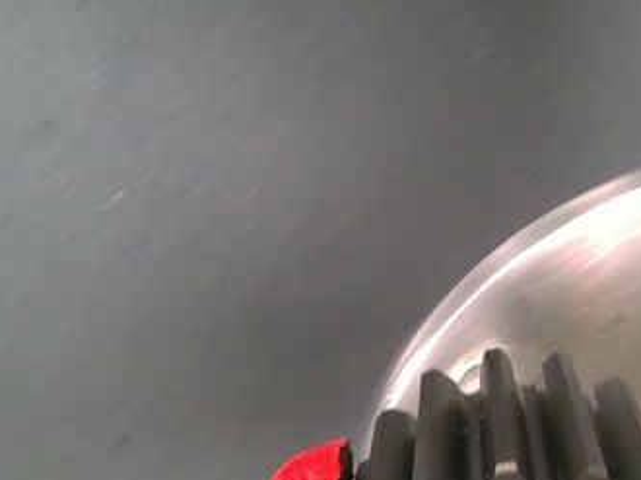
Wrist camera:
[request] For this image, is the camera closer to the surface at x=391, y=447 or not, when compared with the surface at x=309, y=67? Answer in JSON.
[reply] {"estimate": true}
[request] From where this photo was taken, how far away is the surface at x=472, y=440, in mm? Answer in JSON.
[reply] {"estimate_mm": 82}
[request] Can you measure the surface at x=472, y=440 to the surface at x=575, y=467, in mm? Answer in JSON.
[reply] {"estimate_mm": 14}
